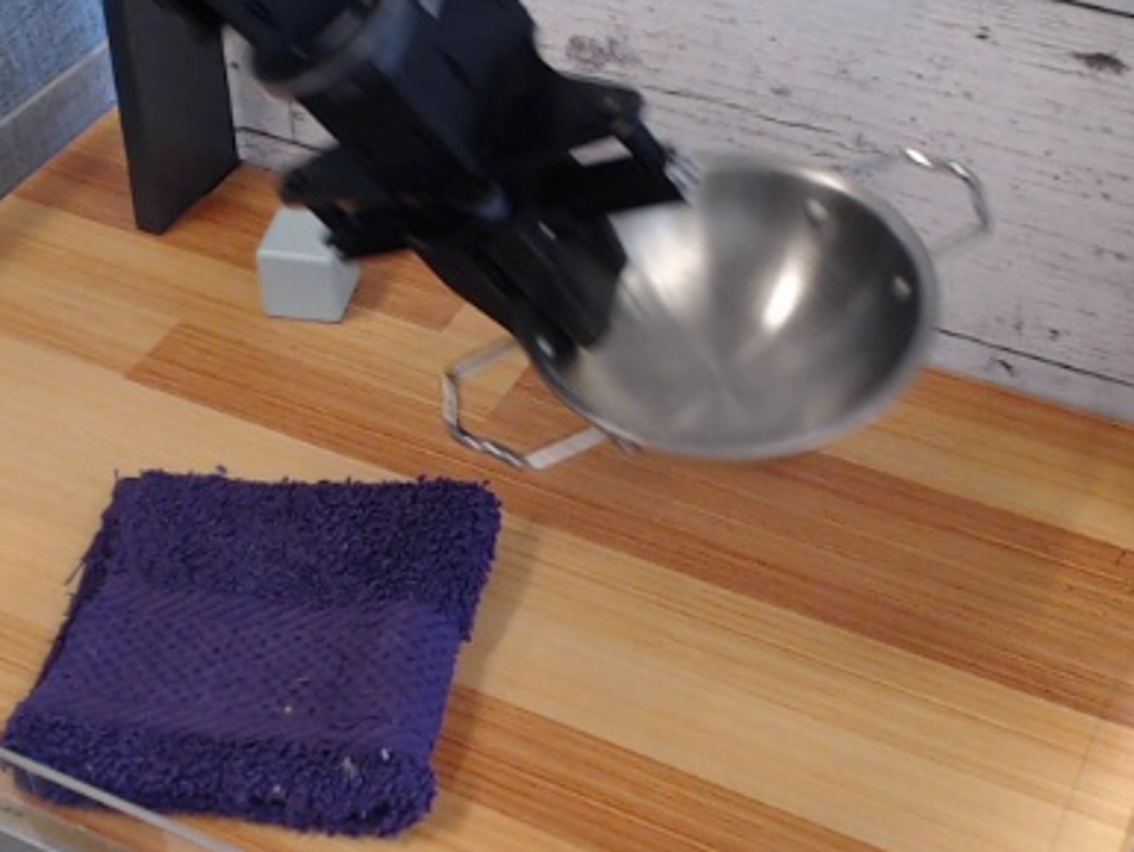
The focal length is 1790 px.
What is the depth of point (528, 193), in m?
0.403
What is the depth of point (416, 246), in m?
0.420
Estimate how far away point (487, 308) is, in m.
0.437
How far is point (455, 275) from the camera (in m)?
0.427
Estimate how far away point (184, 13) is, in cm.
36.0
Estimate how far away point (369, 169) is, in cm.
40.2
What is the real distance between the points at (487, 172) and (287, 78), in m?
0.050
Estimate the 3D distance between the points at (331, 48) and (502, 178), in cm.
5.7
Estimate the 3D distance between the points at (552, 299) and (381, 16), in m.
0.088
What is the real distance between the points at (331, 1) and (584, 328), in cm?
10.8
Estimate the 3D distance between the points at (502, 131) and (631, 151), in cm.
3.1
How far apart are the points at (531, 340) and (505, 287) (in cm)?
2.0
